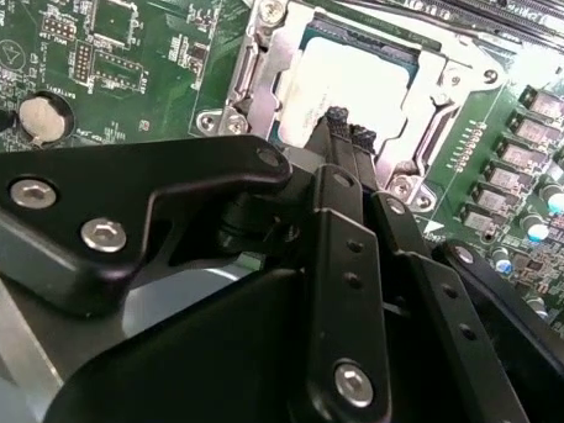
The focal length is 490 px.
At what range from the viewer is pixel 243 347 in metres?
0.071

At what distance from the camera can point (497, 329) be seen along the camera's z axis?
0.337 ft

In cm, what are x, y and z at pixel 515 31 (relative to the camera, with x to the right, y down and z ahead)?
(8.0, -6.2, 16.1)

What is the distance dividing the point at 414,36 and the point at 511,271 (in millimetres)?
108

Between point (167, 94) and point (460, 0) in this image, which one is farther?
point (167, 94)

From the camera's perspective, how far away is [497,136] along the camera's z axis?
0.182 m

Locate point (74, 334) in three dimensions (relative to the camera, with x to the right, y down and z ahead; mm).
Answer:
(-29, 17, 70)

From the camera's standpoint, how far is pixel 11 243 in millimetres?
68

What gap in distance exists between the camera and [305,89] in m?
0.177

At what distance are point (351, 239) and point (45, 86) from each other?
0.166 metres

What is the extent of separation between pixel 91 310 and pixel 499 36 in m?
0.156

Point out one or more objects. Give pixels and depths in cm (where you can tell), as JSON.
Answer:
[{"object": "green motherboard", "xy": [91, 24], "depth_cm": 18.6}, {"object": "cpu cover", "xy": [431, 90], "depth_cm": 17.2}, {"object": "thin wire lever", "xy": [402, 10]}]

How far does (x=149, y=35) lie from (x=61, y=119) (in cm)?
5.3

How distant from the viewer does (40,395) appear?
0.067 m

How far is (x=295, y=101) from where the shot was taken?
18.0cm

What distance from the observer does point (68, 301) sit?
7.0 cm

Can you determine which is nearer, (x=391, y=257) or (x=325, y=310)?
(x=325, y=310)

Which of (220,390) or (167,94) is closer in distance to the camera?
(220,390)
